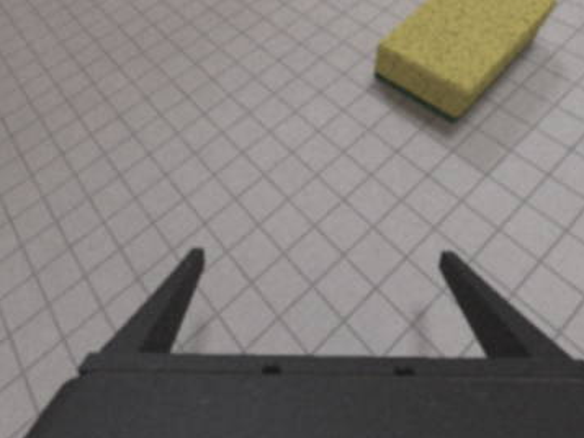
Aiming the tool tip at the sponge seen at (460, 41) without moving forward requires 95 mm right and 95 mm up.
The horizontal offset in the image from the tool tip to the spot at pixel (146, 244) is 110 mm left.
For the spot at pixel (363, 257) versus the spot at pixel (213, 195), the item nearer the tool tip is the spot at pixel (363, 257).
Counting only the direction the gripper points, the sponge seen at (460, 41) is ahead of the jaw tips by 107 mm.
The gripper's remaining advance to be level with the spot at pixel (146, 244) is 52 mm.
